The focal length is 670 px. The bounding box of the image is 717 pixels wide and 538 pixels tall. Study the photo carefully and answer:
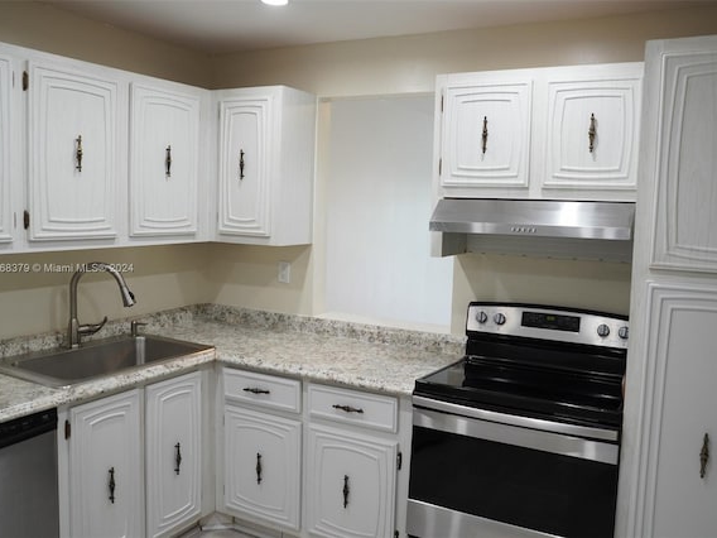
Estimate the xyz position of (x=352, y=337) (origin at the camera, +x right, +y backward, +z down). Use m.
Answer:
(-0.03, -3.37, 0.34)

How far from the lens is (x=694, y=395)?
212 centimetres

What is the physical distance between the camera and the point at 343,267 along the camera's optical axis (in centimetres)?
523

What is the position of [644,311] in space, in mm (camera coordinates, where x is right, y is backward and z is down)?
(937, -2183, 139)

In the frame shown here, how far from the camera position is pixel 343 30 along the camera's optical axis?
10.2 ft

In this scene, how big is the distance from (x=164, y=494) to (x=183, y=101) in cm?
175

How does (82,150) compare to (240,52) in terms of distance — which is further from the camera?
(240,52)

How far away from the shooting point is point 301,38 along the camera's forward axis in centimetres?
329

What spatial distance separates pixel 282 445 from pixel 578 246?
59.5 inches

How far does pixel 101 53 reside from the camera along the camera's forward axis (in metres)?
3.14

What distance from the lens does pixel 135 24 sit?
314 cm

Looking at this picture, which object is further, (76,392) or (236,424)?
(236,424)

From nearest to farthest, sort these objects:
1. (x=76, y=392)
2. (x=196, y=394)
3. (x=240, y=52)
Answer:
1. (x=76, y=392)
2. (x=196, y=394)
3. (x=240, y=52)

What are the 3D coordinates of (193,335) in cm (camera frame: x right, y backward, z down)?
(-83, -341, 33)

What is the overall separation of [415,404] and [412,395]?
0.04m

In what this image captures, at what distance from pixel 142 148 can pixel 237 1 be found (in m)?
0.76

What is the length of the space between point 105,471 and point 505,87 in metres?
2.12

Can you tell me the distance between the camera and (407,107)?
16.5 ft

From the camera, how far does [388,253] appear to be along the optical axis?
5144mm

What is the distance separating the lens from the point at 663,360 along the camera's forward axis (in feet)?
7.10

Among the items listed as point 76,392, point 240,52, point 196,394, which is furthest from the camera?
point 240,52

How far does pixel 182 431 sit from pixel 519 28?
2262mm
